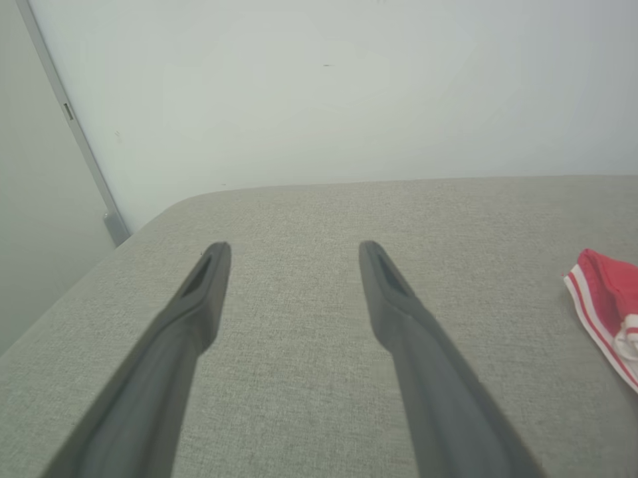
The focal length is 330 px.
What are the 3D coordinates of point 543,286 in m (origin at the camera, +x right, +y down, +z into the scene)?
(0.182, 0.038, 0.266)

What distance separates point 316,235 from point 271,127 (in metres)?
0.401

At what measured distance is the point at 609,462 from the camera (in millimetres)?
168

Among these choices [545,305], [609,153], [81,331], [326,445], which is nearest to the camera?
[326,445]

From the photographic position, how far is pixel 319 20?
1.845 ft

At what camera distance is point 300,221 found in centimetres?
40.9

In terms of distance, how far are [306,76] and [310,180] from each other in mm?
215

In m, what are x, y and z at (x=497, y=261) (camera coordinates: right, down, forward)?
(0.162, 0.020, 0.298)

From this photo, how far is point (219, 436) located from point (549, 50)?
711 mm

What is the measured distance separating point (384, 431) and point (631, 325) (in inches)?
6.57

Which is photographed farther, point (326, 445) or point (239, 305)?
point (239, 305)

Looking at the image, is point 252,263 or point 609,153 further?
point 609,153

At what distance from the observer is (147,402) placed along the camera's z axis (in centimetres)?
6.1

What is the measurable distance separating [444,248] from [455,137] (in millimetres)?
400

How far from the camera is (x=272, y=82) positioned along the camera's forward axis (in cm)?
63.4

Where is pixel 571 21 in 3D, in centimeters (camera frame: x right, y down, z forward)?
(40.9, -35.3, 50.3)

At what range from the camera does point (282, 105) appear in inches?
25.75

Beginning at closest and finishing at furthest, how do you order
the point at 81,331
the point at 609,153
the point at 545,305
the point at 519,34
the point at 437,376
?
1. the point at 437,376
2. the point at 545,305
3. the point at 81,331
4. the point at 519,34
5. the point at 609,153

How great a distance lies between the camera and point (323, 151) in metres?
0.693

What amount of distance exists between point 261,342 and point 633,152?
755mm

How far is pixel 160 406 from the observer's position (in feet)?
0.206

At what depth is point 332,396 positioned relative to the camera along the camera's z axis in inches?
8.49
